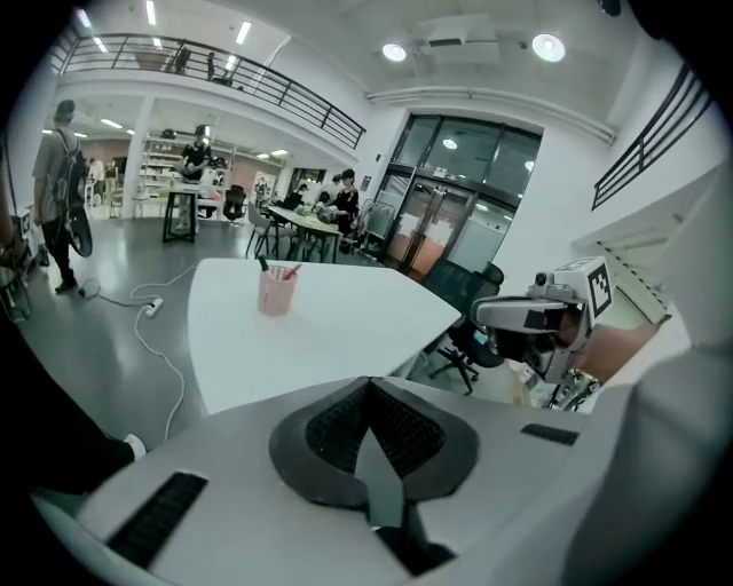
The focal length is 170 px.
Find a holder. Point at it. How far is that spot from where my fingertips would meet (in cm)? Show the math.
Where the fingertips would meet: at (380, 372), depth ≈ 11.0 cm
Holder: at (277, 292), depth ≈ 36.8 cm
Forward = object depth - fingertip depth = 36.8 - 11.0 = 25.8 cm
Right of the fingertips ≈ -21.4 cm
Down from the fingertips ≈ -5.4 cm
Total distance = √(forward² + right² + down²) = √(25.8² + (-21.4)² + (-5.4)²) = 34.0 cm
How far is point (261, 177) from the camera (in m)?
4.63
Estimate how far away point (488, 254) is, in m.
3.22
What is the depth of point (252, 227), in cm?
358.2
